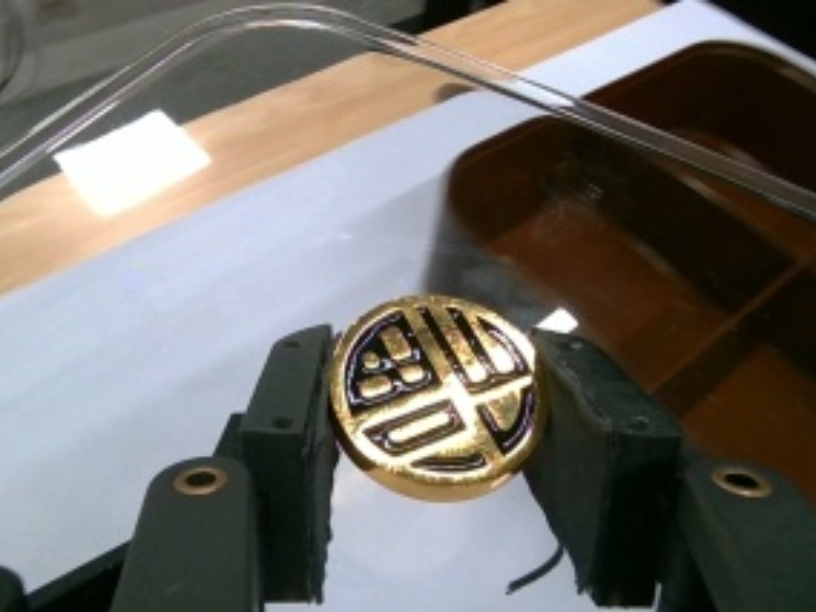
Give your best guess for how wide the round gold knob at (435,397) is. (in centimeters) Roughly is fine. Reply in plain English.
From the image, the width of the round gold knob at (435,397) is estimated at 3 cm.
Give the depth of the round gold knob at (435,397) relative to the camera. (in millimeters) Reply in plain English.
From the viewpoint of this photo, the round gold knob at (435,397) is 91 mm away.
